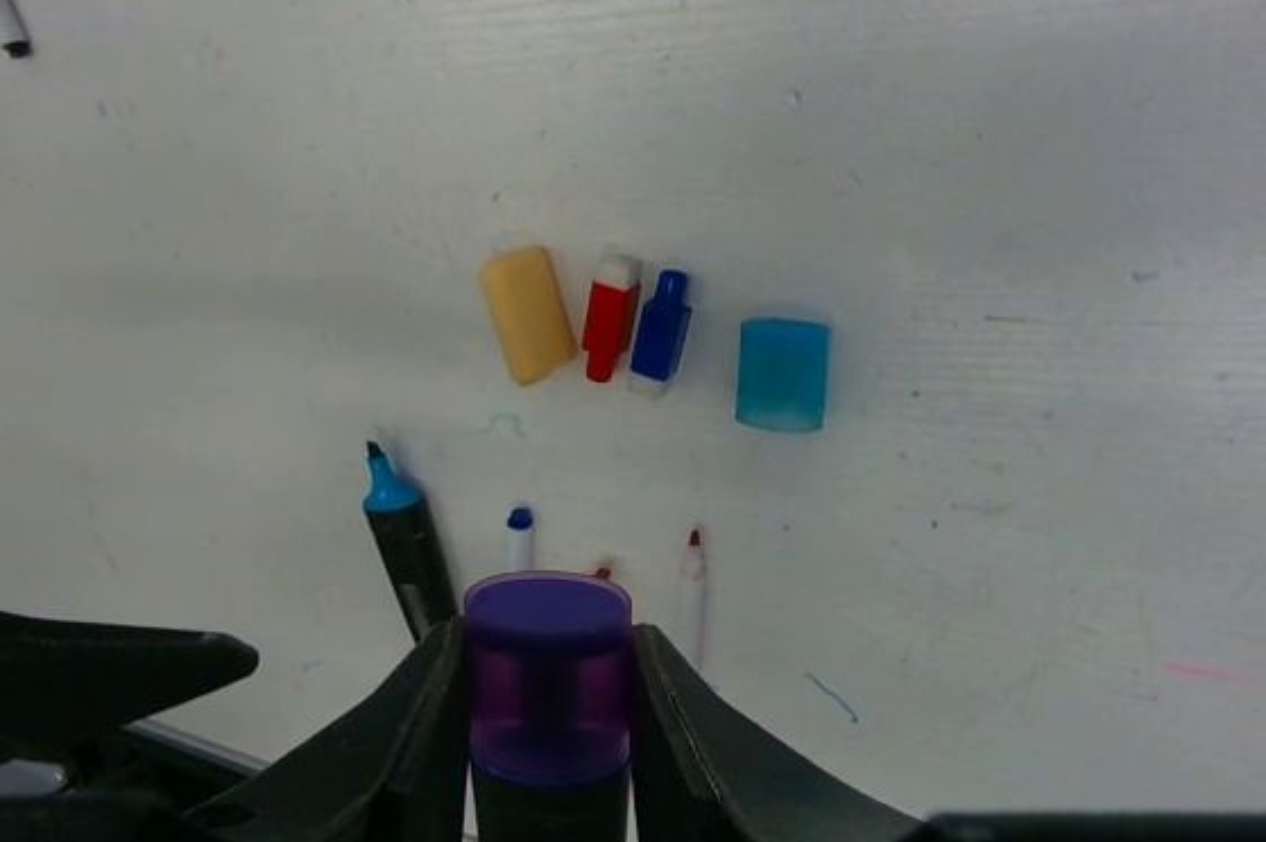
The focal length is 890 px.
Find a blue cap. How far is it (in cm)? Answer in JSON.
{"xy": [664, 315], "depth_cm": 27.1}
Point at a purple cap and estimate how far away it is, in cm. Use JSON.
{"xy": [549, 634], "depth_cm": 13.0}
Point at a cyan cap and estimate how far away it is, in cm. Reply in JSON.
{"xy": [784, 351], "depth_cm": 25.9}
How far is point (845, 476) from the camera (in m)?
0.277
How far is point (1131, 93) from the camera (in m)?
0.207
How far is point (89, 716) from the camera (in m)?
0.187
